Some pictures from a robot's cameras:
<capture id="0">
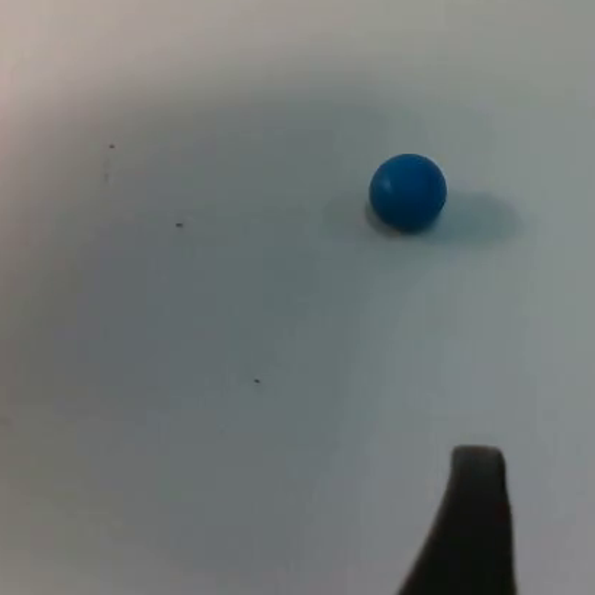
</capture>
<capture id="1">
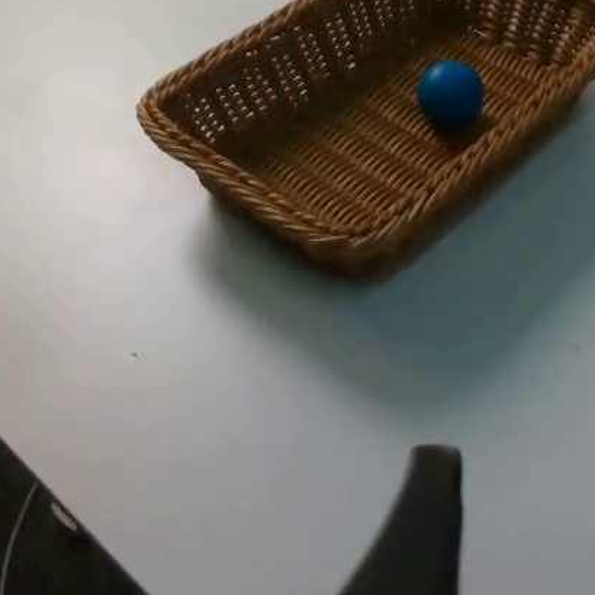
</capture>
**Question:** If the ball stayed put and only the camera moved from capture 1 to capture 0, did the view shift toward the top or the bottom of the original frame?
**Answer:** the top

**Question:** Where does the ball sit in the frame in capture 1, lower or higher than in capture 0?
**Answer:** higher

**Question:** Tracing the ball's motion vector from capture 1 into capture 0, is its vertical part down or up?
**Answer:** down

